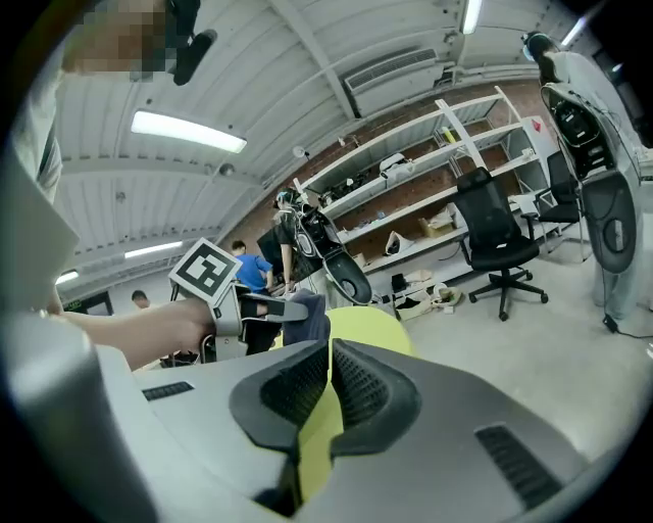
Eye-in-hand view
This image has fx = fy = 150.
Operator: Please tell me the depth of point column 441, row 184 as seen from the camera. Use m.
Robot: 1.830 m.
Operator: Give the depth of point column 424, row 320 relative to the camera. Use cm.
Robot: 135.7 cm.
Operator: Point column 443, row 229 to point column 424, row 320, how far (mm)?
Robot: 987 mm.
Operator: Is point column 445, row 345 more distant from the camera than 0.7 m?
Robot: Yes.
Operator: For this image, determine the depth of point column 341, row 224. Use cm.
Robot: 253.3 cm.
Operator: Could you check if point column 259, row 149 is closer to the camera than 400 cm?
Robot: Yes.
